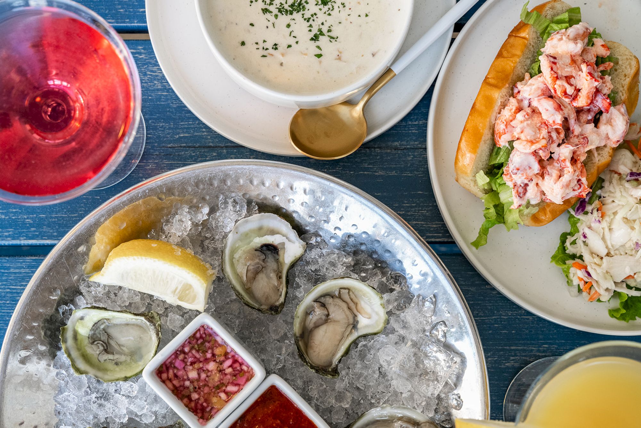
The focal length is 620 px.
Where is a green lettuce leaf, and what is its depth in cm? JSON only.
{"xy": [497, 197], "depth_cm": 42.7}
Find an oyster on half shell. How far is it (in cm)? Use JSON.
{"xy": [261, 260], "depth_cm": 40.8}
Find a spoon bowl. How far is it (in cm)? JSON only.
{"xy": [328, 131], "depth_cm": 42.5}
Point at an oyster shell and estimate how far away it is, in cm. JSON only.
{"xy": [336, 321], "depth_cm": 40.5}
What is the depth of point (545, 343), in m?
0.452
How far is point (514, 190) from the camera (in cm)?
41.2
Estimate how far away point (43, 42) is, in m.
0.385
